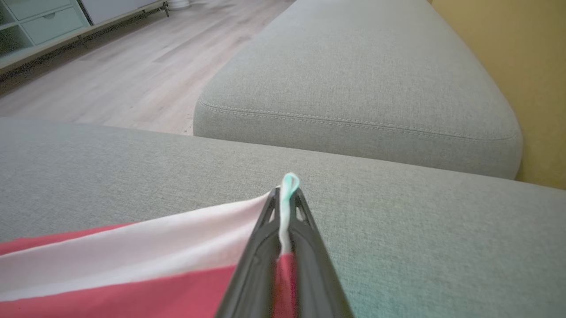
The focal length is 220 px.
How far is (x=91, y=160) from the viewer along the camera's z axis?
221 millimetres

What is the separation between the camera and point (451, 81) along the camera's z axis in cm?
34.1

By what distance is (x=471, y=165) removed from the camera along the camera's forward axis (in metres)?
0.298

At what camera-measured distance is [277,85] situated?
362 millimetres

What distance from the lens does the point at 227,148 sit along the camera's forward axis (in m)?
0.238

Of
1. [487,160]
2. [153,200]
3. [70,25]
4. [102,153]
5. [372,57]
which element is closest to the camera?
[153,200]

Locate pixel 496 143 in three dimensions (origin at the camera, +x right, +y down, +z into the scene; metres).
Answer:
(0.294, -0.046, 0.288)

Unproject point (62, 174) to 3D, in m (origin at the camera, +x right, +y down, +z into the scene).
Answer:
(-0.217, -0.002, 0.206)

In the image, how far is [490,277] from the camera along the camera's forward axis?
0.421ft

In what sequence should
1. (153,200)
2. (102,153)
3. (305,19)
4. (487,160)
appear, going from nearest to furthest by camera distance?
(153,200)
(102,153)
(487,160)
(305,19)

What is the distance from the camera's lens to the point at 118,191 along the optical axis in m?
0.186

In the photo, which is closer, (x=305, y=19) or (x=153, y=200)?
(x=153, y=200)

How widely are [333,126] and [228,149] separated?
167 mm

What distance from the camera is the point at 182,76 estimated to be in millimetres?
1274

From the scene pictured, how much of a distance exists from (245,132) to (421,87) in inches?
11.15

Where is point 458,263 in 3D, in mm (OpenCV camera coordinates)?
(112, 56, 135)

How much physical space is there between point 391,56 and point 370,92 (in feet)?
0.413

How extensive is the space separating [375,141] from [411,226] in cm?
18.5

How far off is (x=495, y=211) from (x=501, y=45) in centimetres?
48.8

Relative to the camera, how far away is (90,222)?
163 millimetres

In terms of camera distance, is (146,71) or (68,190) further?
(146,71)

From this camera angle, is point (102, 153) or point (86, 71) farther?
point (86, 71)

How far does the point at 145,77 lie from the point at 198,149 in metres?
1.422
